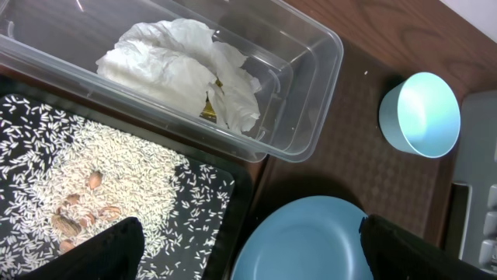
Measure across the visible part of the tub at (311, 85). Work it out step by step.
Real span ≈ 29.1 cm
Opposite edges: (41, 81), (336, 81)
Apparent span = 336 − 41 = 295 px
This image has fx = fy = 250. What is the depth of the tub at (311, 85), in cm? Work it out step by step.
Distance = focal length × real span / apparent span = 250 × 29.1 / 295 = 24.7 cm
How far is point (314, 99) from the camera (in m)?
0.255
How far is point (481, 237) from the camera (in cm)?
34.8
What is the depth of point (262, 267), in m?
0.297
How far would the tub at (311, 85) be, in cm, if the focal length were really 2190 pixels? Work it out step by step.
Distance = focal length × real span / apparent span = 2190 × 29.1 / 295 = 216.0 cm
